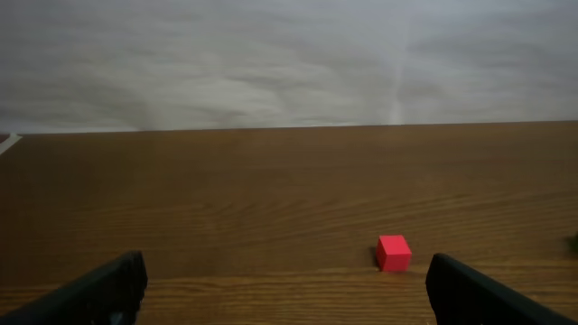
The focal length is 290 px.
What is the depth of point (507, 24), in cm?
56.4
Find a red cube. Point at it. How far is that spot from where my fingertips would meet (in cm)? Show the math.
Where the fingertips would meet: at (283, 271), depth ≈ 9.6 cm
Red cube: at (394, 253), depth ≈ 29.7 cm
Ahead = object depth - fingertip depth = 29.7 - 9.6 = 20.1 cm
Right of the fingertips ≈ 11.3 cm
Down from the fingertips ≈ 5.6 cm
Distance = sqrt(ahead^2 + right^2 + down^2) = sqrt(20.1^2 + 11.3^2 + 5.6^2) = 23.7 cm
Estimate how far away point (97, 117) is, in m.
0.621
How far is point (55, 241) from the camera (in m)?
0.355
